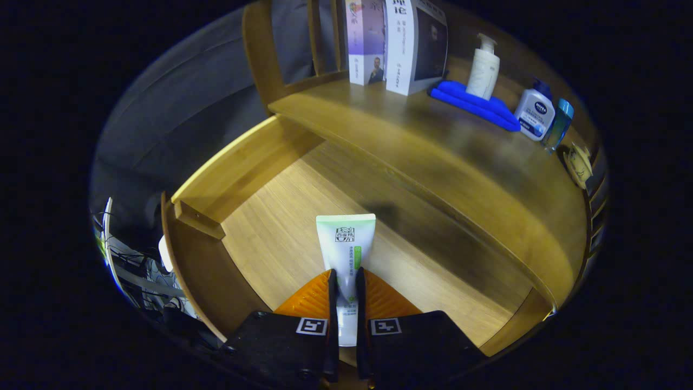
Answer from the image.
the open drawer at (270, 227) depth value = 21 cm
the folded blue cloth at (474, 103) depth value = 16 cm
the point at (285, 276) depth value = 18 cm
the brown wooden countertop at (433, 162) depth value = 12 cm
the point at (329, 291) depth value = 10 cm
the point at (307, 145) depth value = 26 cm
